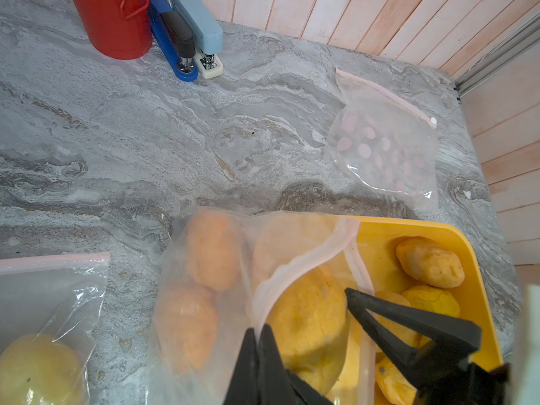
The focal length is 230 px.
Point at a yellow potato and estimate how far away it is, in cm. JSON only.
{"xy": [429, 263], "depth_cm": 33.1}
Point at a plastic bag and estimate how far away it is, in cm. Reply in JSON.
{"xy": [20, 308], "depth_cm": 24.1}
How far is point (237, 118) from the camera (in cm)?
37.1
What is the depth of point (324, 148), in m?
0.40
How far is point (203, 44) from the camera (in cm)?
32.4
